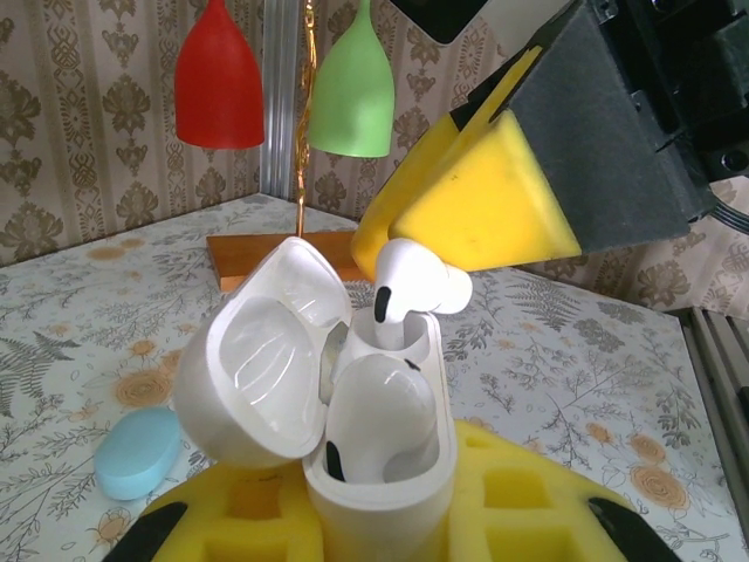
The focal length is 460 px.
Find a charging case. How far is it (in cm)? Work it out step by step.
Location: (261, 365)
Endpoints: (224, 301), (450, 499)
Apparent size = √((450 - 224)² + (499 - 301)²) = 300 px
Real size ≈ 4.0 cm
Depth = focal length · real size / apparent size = 460 · 4.0 / 300 = 6.1 cm
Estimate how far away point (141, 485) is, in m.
0.27
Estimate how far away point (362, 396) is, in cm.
6.1
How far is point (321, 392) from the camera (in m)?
0.07
